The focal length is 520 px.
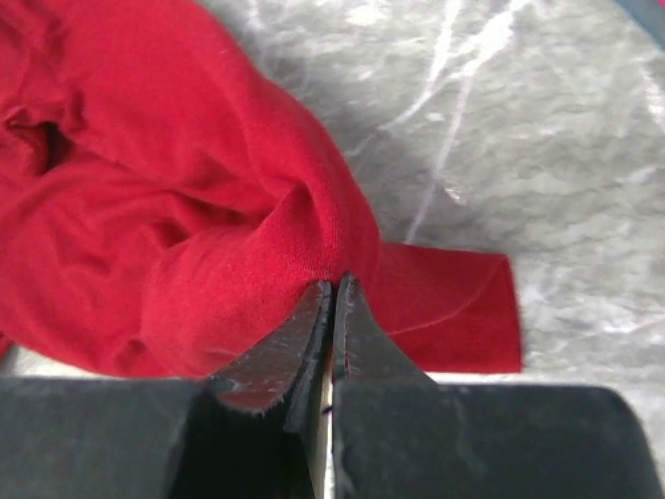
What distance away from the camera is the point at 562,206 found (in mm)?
254

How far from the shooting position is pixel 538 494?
0.030 metres

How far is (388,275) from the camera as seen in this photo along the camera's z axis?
23.4 centimetres

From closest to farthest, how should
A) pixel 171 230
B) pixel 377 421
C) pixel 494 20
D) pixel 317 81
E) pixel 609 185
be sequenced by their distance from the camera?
pixel 377 421 → pixel 609 185 → pixel 494 20 → pixel 317 81 → pixel 171 230

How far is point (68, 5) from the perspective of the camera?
380mm

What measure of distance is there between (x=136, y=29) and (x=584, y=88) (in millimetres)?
283

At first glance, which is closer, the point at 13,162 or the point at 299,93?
the point at 299,93

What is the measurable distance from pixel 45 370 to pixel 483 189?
350mm

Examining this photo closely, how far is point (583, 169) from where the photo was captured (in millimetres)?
249

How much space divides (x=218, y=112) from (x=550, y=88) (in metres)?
0.186

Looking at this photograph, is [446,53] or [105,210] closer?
[446,53]

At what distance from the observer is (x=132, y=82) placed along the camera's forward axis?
346 mm

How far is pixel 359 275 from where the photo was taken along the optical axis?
164 millimetres

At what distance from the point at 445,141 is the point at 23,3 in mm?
335

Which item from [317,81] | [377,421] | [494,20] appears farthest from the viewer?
[317,81]

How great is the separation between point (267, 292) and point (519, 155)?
0.163 metres

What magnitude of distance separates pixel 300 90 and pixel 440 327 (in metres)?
0.163

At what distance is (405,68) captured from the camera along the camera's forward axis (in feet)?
0.944

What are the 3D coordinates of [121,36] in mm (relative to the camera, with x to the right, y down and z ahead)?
(-144, -146, 354)

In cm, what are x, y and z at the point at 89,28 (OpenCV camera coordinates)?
(-17.3, -15.7, 36.9)

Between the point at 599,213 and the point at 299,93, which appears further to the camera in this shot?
the point at 299,93

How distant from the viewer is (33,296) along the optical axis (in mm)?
384

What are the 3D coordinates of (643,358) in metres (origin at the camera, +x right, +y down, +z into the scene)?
(0.146, 0.052, 0.239)
